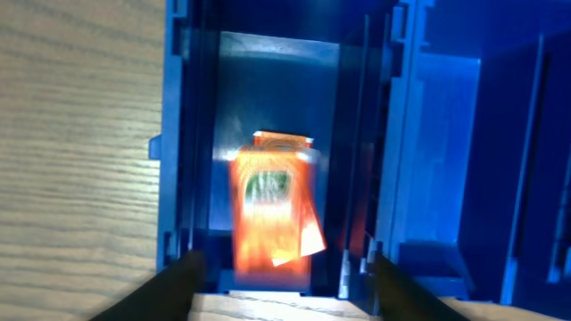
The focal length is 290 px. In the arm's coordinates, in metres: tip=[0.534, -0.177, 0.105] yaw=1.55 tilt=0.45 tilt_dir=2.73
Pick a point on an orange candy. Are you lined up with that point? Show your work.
Orange candy: at (271, 214)
Spot straight below the gripper: (267, 224)
Offset right in the image ≈ 0.002 m
Offset up in the image ≈ 0.005 m
Image right, in the arm's axes = (cos(yaw), sin(yaw)) = (cos(1.55), sin(1.55)) = (0.021, 1.000)
Image up, in the arm's axes = (-sin(yaw), cos(yaw)) = (-1.000, 0.021)
Move = offset right × image right + offset up × image up = 0.002 × (0.021, 1.000) + 0.005 × (-1.000, 0.021) = (-0.005, 0.002) m
New position = tip + move = (0.534, -0.177) + (-0.005, 0.002) = (0.529, -0.175) m
Distance to move = √((-0.005)² + 0.002²) = 0.005 m
Lined up (within 0.02 m)? 0.005 < 0.02, so yes
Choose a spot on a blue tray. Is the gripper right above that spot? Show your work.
Blue tray: at (178, 134)
Spot straight below the gripper: (267, 224)
Offset right in the image ≈ -0.037 m
Offset up in the image ≈ 0.044 m
Image right, in the arm's axes = (cos(yaw), sin(yaw)) = (cos(1.55), sin(1.55)) = (0.021, 1.000)
Image up, in the arm's axes = (-sin(yaw), cos(yaw)) = (-1.000, 0.021)
Move = offset right × image right + offset up × image up = -0.037 × (0.021, 1.000) + 0.044 × (-1.000, 0.021) = (-0.045, -0.036) m
New position = tip + move = (0.534, -0.177) + (-0.045, -0.036) = (0.489, -0.213) m
Distance to move = √((-0.045)² + (-0.036)²) = 0.058 m
Lined up (within 0.02 m)? 0.058 ≥ 0.02, so no
